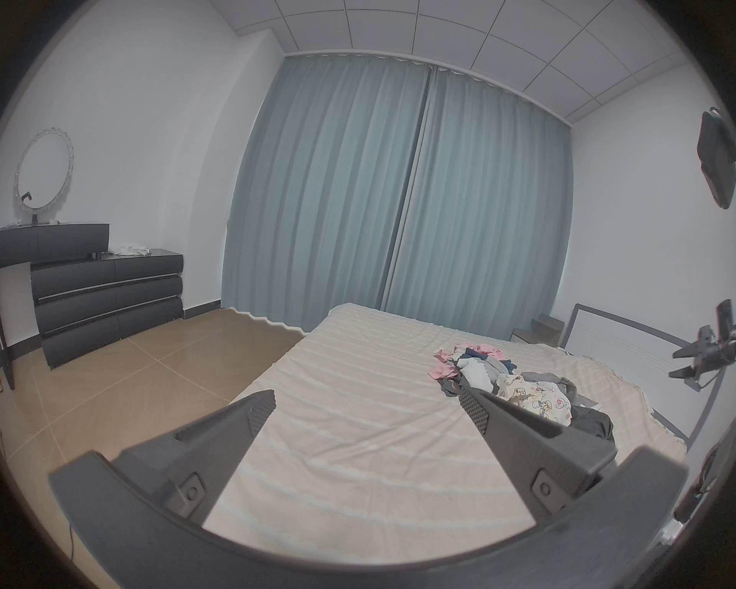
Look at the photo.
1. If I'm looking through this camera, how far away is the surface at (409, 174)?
146.8cm
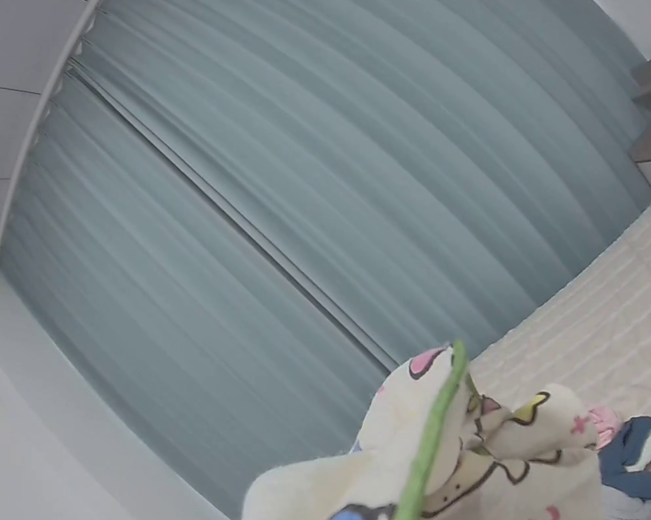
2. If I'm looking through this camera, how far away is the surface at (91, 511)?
148.4cm
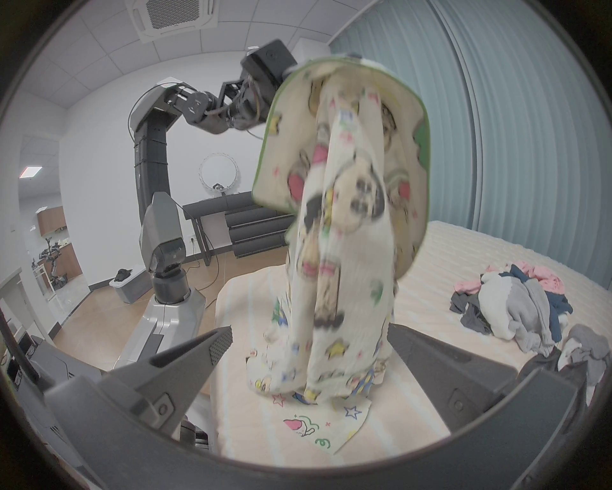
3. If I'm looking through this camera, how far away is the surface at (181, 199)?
171.5cm
